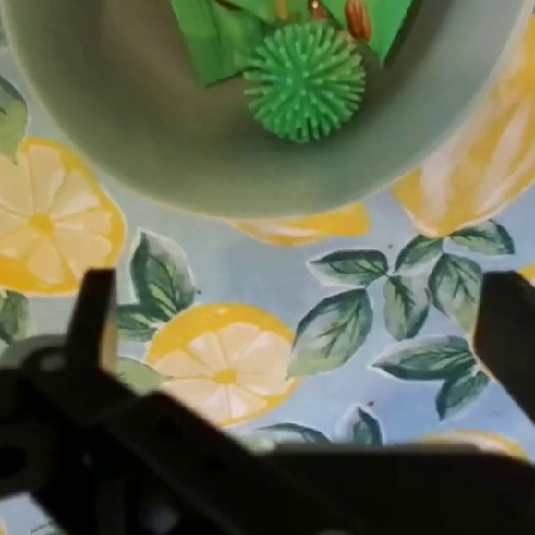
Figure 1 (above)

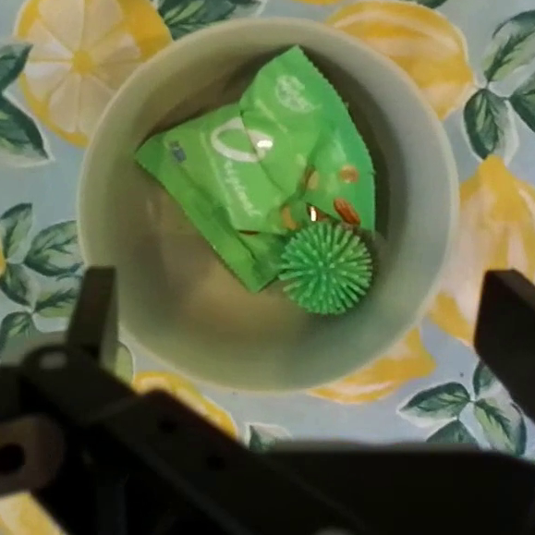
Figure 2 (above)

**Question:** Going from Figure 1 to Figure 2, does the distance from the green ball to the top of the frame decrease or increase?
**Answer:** Increase.

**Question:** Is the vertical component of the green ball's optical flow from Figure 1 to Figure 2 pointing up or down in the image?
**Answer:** Down.

